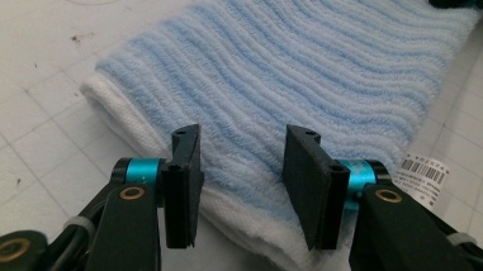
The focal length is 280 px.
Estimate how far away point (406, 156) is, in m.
0.132
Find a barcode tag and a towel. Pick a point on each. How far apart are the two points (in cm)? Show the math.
Barcode tag: at (425, 170), depth ≈ 13.1 cm
Towel: at (303, 60), depth ≈ 14.8 cm
Offset in the image plane ≈ 7.8 cm
Depth offset = 14.8 - 13.1 = 1.7 cm
Distance = sqrt(offset in the image plane^2 + depth offset^2) = sqrt(7.8^2 + 1.7^2) = 8.0 cm
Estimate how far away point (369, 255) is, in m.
0.065
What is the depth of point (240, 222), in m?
0.093
